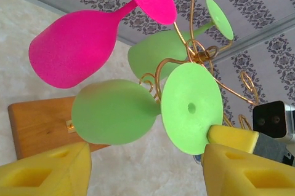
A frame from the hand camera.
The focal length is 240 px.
* **the green bowl at (113,112) L-R distance from jaws (mm; use signs: + is right):** -36
